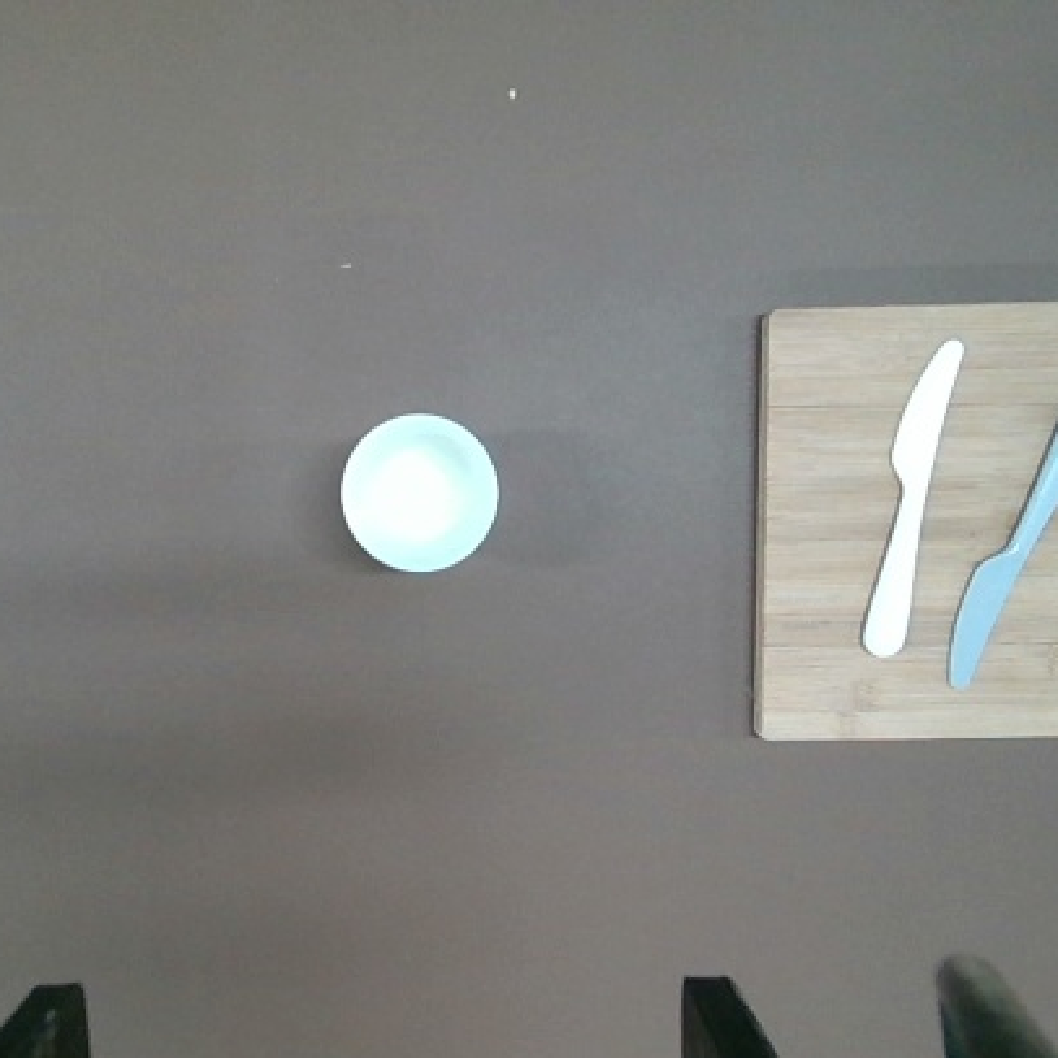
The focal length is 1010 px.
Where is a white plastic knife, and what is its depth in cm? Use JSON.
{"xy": [926, 409], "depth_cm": 53.7}
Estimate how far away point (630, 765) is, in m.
0.58
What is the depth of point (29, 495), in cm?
57.4
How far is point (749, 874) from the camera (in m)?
0.59
